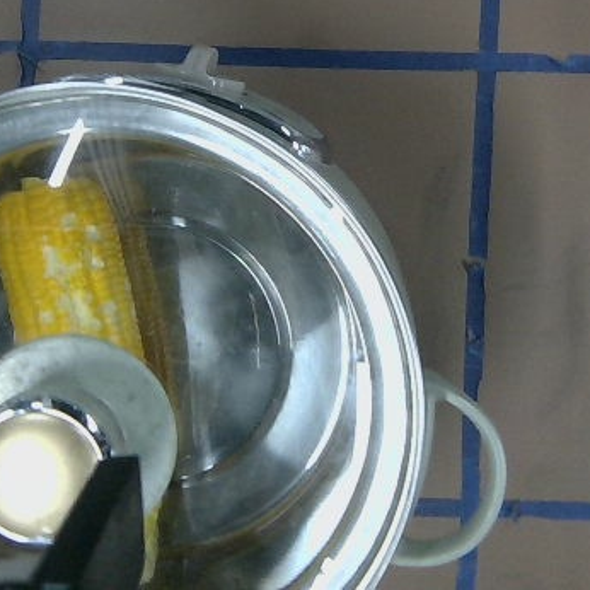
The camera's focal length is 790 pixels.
Give me the in-plane correction for aiming the gripper at the corn located at (55, 232). Use mm. No need to be exact.
121 to the left, 18 up
What left-right shift would put the TCP in line with the lid in mm? No need to be exact.
32 to the left
How far must I push the gripper forward so the fingertips line up with the corn located at (55, 232) in mm? No need to be exact.
169
camera to the lid distance pls
Use mm. No need to be exact.
384
